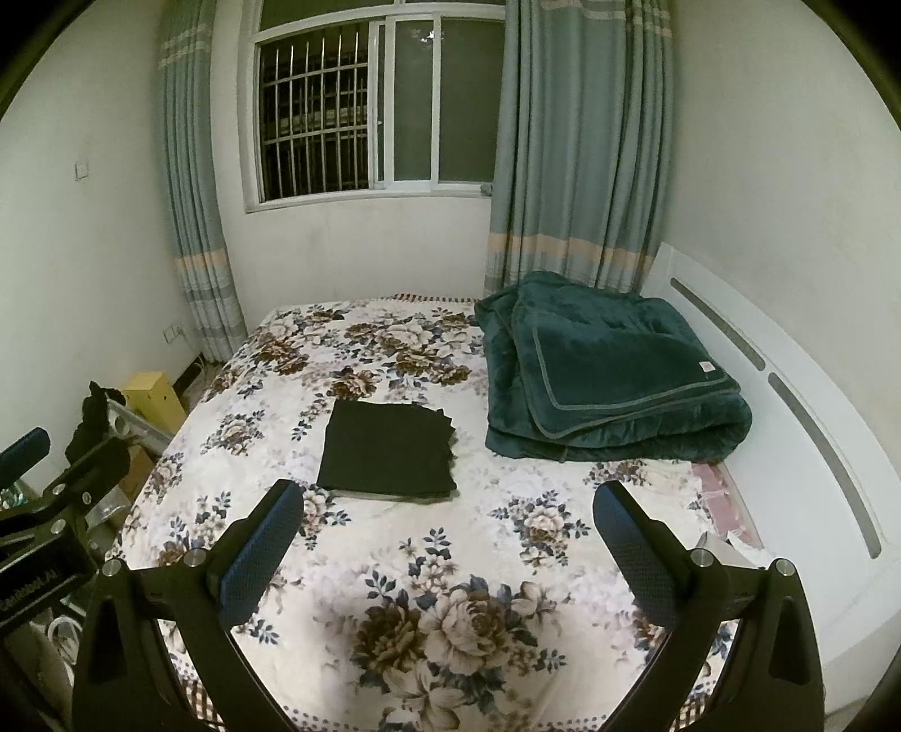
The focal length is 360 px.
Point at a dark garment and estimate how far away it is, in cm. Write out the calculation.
Pixel: (380, 448)
Endpoints: (325, 444), (451, 453)
Apparent span = sqrt((451 - 325)^2 + (453 - 444)^2) = 126 px
Physical span ≈ 31.4 cm
Distance from the camera = focal length * physical span / apparent span = 360 * 31.4 / 126 = 89.7 cm
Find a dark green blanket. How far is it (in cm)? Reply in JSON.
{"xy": [592, 374], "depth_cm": 82.5}
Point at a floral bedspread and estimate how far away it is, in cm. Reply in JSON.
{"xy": [486, 608], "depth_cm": 61.3}
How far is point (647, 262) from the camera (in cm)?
150.5
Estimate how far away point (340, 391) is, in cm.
112.1
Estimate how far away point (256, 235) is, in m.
1.671
